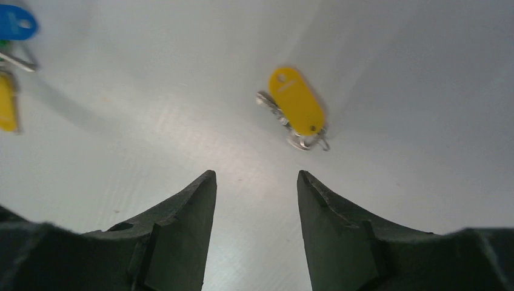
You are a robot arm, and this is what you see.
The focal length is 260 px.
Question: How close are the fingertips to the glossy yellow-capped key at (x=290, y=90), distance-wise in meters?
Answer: about 0.062 meters

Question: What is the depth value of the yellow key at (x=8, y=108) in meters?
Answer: about 0.211 meters

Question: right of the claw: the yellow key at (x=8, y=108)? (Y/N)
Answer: N

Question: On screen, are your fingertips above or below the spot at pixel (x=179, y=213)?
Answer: above

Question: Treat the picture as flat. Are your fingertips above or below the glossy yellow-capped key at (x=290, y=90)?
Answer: below

